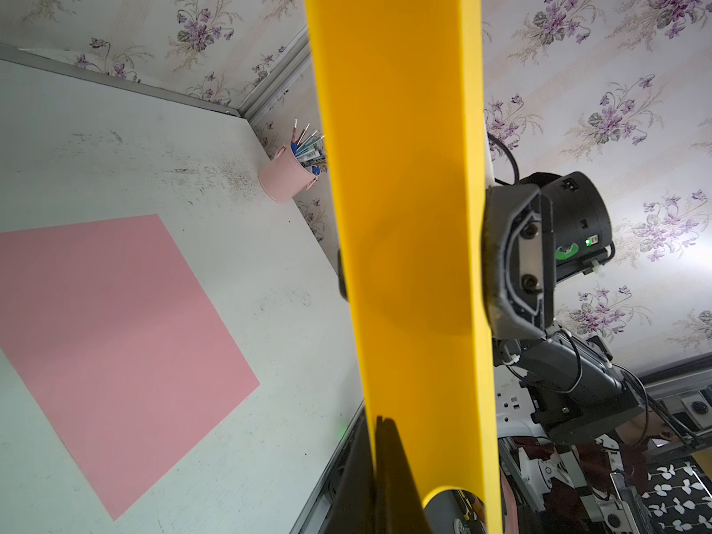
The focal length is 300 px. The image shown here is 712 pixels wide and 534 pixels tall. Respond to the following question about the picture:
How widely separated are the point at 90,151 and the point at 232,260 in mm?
237

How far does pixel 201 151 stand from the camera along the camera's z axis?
2.058 ft

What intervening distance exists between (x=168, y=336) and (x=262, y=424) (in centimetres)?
18.0

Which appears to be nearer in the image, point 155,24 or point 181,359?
point 181,359

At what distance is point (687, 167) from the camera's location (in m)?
0.52

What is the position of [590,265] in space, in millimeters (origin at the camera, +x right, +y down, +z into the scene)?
(176, -1, 211)

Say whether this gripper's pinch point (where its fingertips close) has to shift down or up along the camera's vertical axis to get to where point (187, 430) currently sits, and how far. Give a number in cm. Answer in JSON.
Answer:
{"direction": "down", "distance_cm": 14.1}

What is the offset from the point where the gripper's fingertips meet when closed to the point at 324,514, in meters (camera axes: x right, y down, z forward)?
(-0.055, 0.314, 0.383)

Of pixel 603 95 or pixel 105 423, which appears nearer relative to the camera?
pixel 105 423

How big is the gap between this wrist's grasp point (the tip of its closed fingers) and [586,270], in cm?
21.4

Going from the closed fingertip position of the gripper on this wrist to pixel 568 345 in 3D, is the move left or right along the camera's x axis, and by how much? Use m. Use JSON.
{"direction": "right", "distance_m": 0.226}

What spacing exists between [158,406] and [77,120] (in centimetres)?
39.8

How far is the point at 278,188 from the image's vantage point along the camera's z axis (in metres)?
0.72

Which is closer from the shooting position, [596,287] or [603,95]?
[603,95]

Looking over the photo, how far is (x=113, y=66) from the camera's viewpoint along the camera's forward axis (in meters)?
0.56

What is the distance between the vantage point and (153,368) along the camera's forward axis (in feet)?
1.29

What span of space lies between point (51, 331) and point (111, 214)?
0.543ft

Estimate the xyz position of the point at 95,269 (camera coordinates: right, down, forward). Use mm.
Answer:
(-319, 2, 396)

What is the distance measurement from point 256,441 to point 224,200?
414 mm

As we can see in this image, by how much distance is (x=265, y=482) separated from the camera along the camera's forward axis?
1.425 ft

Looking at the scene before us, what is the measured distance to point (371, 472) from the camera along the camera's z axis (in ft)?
0.24

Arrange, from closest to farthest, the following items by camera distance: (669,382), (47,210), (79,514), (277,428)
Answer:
(79,514), (47,210), (277,428), (669,382)

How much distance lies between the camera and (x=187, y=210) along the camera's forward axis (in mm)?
537

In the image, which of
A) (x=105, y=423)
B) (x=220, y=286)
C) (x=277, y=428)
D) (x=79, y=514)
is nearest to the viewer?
(x=79, y=514)

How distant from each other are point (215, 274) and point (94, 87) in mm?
333

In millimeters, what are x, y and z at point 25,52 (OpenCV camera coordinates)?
(-470, -289, 463)

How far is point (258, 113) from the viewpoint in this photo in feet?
2.78
